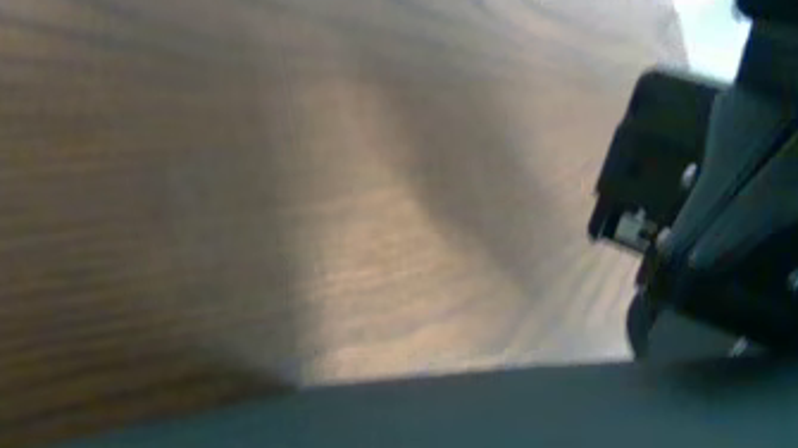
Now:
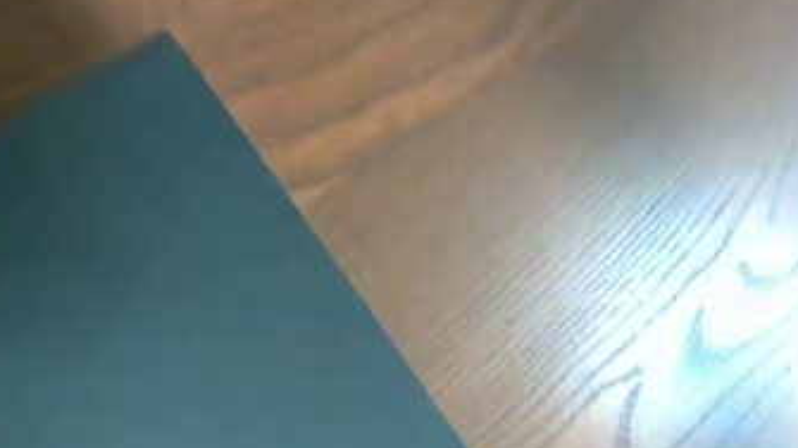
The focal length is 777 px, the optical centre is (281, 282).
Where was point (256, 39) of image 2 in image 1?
[361, 306]
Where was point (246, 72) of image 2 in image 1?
[350, 329]
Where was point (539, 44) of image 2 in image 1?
[528, 353]
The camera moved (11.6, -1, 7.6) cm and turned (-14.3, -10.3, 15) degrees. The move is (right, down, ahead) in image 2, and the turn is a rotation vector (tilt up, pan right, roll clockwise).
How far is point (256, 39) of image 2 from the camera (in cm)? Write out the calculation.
Match in image 1: (361, 306)
Lens distortion: small
Without the rotation = (361, 306) rotated by (14.3, 10.3, -15) degrees = (487, 66)
Parallax in x = 487 - 256 = 231 px
Pixels from centre = 487 - 281 = 206 px
Depth = (focal length * move right - pixels from centre * move ahead) / parallax = (777 * 11.6 - 206 * 7.6) / 231 = (9013.2 - 1565.6) / 231 = 7447.6 / 231 = 32.2 cm
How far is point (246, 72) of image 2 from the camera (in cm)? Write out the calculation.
Match in image 1: (350, 329)
Lens distortion: small
Without the rotation = (350, 329) rotated by (14.3, 10.3, -15) degrees = (481, 93)
Parallax in x = 481 - 246 = 235 px
Pixels from centre = 481 - 281 = 200 px
Depth = (focal length * move right - pixels from centre * move ahead) / parallax = (777 * 11.6 - 200 * 7.6) / 235 = (9013.2 - 1520) / 235 = 7493.2 / 235 = 31.9 cm
